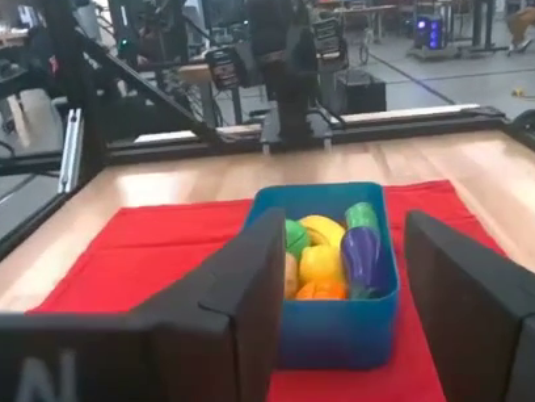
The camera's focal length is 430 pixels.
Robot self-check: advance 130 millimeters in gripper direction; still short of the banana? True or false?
True
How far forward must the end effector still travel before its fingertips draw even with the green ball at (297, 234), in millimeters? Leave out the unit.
252
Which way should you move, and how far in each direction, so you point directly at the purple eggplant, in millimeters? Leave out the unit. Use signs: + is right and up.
[33, -118]
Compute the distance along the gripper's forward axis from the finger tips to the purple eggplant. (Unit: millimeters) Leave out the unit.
200
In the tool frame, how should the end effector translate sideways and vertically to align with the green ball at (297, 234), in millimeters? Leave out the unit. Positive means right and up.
[-19, -142]
